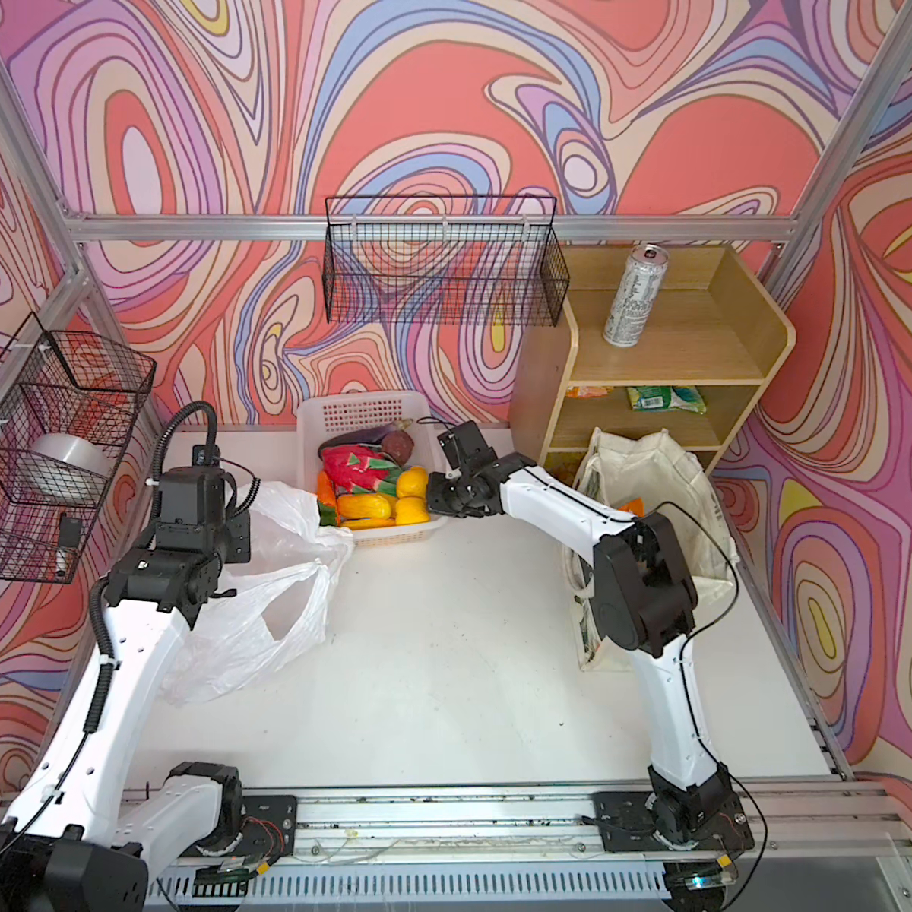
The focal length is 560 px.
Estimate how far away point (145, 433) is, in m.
1.238
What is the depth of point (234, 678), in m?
0.706
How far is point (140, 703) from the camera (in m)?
0.452
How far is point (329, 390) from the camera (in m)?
1.210
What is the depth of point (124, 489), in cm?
112.9
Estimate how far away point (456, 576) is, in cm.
99.6
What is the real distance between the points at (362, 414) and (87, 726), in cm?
84.5
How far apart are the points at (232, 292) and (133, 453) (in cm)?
41.3
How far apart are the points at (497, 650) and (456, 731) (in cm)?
14.8
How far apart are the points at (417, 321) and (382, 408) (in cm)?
19.0
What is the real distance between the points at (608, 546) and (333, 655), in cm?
51.8
